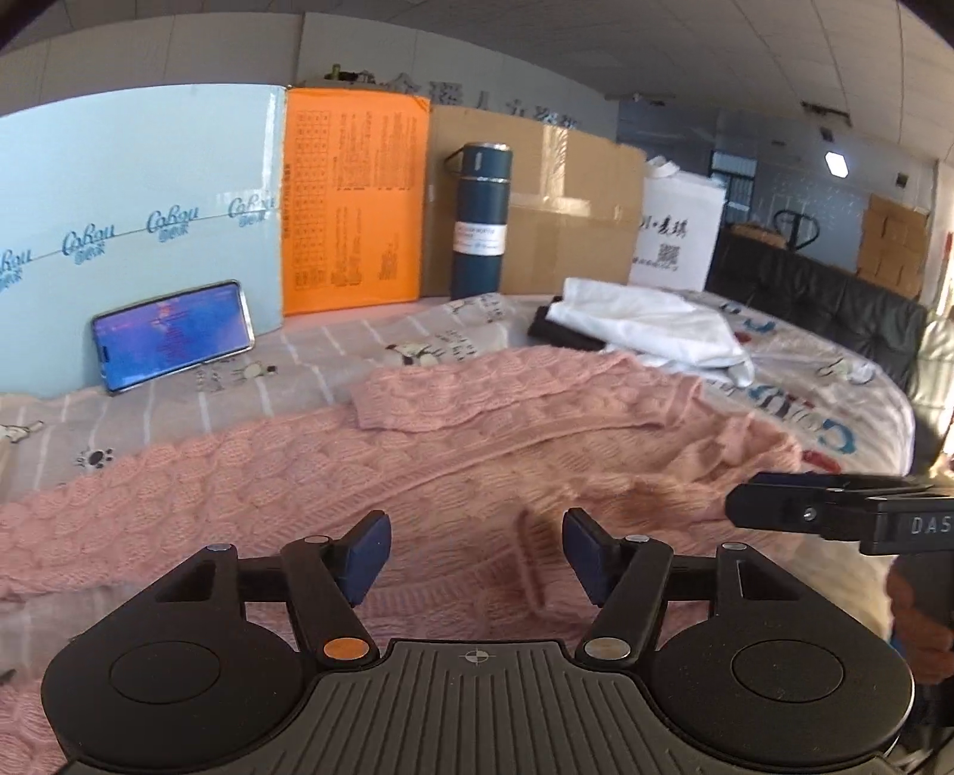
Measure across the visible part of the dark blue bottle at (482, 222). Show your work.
Actual size ≈ 6.4 cm
Opposite edges: (455, 220), (507, 224)
Size in pixels = √((507 - 455)² + (224 - 220)²) = 52 px
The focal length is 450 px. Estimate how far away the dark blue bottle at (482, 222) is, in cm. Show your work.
Depth = focal length · actual size / size in pixels = 450 · 6.4 / 52 = 55.4 cm
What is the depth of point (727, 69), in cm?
272.9
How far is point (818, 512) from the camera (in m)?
0.13
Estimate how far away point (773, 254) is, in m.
1.46
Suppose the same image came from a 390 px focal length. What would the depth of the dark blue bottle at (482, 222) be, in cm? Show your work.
Depth = focal length · actual size / size in pixels = 390 · 6.4 / 52 = 48.0 cm
